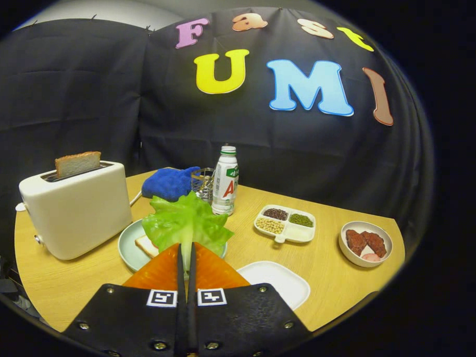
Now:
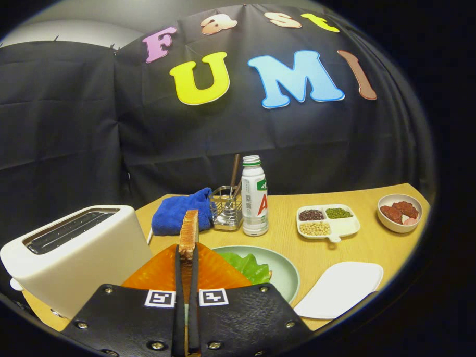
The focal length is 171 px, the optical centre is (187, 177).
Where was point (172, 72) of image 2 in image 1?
[196, 60]
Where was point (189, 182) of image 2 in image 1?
[190, 160]
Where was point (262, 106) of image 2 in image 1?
[269, 106]
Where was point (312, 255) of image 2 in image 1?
[254, 246]
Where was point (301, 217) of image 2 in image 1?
[265, 212]
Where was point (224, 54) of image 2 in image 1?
[246, 52]
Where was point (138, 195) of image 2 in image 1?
[144, 163]
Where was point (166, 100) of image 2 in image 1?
[186, 84]
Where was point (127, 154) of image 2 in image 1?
[143, 125]
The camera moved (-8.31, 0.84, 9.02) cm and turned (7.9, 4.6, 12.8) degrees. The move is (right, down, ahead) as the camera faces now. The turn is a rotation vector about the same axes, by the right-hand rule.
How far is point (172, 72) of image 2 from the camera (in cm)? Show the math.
Same point in image 1: (196, 60)
Lens distortion: too large to triangulate
Depth by eye: about 77.4 cm
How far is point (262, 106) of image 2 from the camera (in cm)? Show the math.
Same point in image 1: (269, 106)
Lens distortion: too large to triangulate
Depth by eye: about 59.6 cm
